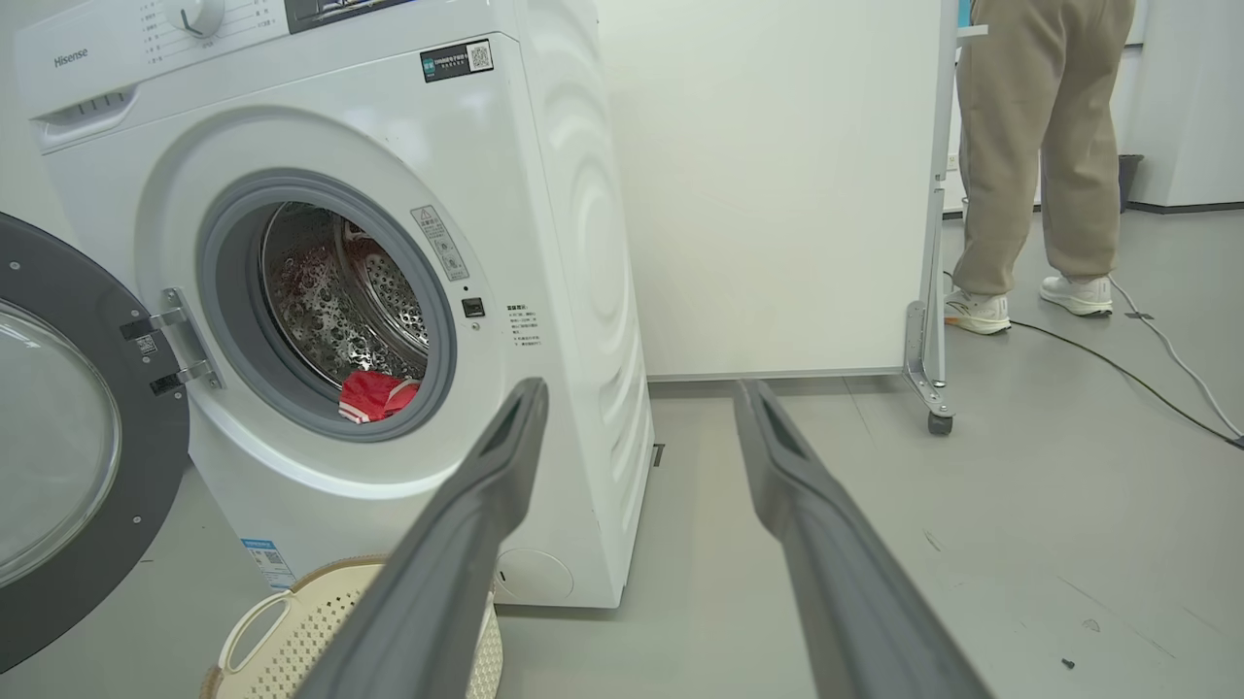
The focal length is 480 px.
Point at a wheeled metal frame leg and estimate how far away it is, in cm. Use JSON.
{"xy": [914, 343], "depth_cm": 102.9}
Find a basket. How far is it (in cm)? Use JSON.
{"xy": [265, 676], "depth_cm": 53.5}
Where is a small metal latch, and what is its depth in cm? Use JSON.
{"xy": [200, 370], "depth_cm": 58.5}
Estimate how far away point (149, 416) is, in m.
0.52
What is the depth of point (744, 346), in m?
1.09
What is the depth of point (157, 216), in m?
0.52
